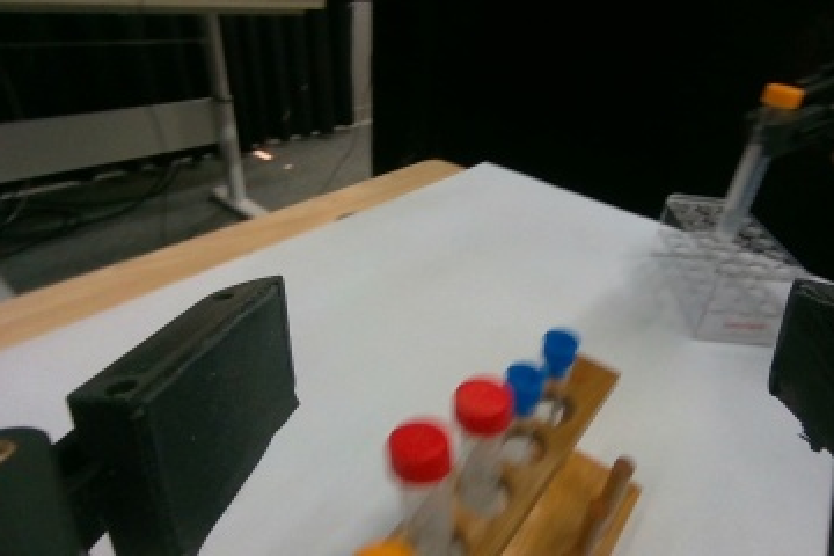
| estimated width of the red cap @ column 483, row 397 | 0.8 inches |
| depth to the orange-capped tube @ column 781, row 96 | 13.2 inches |
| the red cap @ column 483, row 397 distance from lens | 6.9 inches |
